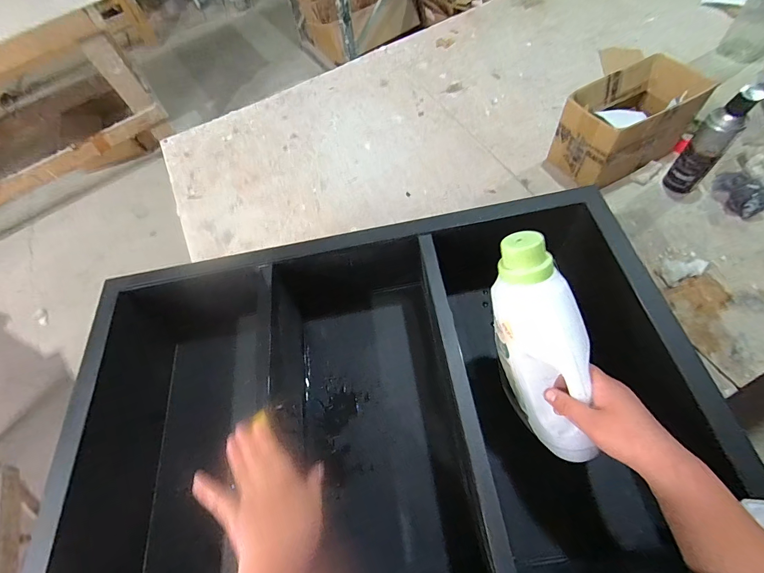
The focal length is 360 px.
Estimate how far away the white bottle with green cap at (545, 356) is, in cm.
43.7
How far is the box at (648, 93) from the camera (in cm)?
76.0
